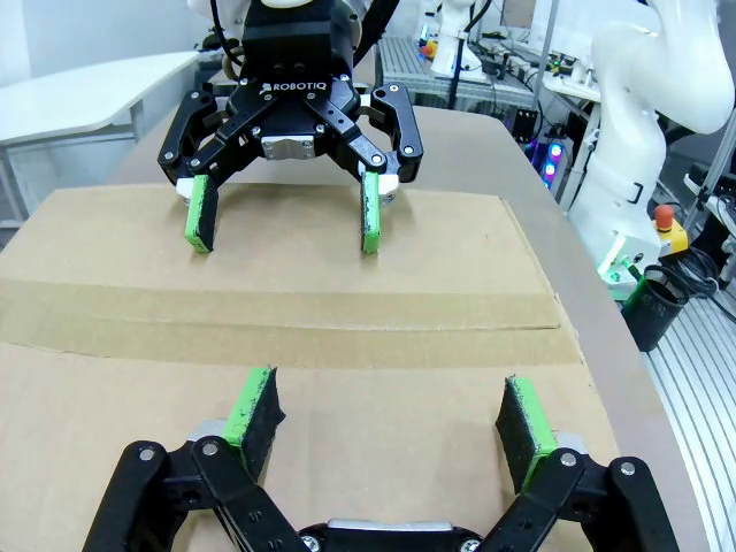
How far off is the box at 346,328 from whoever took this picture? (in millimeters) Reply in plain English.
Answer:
That's 180 mm.
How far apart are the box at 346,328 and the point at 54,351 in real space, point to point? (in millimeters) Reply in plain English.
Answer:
I'd say 138 mm.
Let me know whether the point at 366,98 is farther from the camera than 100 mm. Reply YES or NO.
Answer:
YES.
